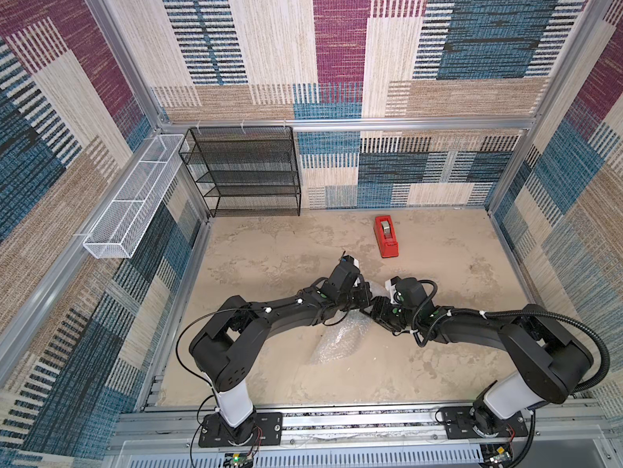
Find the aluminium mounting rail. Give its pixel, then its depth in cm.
(415, 430), 75.0 cm
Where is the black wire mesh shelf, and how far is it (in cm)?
(242, 171), 112.1 cm
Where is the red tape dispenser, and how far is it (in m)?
(383, 226), 1.079 m
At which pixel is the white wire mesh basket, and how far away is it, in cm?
(120, 228), 72.2 cm
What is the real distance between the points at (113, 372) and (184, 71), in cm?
82.1
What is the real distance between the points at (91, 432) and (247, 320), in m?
0.534
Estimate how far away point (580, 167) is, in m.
0.809
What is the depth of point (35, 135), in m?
0.568
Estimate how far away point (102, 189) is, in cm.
73.0
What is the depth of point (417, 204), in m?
1.273
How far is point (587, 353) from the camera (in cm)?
46.9
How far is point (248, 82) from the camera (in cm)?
86.1
